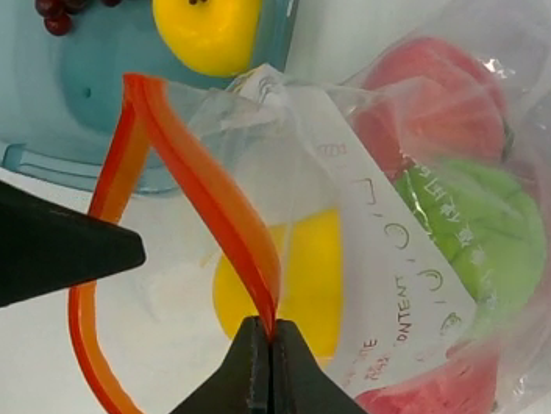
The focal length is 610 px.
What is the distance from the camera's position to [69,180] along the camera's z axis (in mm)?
385

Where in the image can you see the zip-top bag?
(444, 231)

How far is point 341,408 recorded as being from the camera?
8.8 cm

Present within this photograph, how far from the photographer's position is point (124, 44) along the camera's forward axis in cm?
46.7

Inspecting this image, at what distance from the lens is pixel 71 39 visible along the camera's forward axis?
1.592ft

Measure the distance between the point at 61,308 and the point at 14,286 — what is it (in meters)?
0.29

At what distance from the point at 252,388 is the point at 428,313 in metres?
0.12

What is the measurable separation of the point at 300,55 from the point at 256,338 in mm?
315

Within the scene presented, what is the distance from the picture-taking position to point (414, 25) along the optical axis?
384 millimetres

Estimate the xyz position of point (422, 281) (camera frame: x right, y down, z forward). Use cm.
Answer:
(5.0, 2.6, 20.8)

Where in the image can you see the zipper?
(181, 160)

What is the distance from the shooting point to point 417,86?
28.1cm

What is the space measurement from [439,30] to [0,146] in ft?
0.94

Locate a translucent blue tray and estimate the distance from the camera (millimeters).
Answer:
[8, 77], 453 millimeters

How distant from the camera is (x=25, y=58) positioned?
47.2 cm

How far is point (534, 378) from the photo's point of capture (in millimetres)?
347

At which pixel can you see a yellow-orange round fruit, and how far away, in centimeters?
(211,3), 35.9 centimeters

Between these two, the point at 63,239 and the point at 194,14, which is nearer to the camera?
the point at 63,239

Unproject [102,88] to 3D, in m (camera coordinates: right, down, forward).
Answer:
(-0.132, -0.090, 0.473)
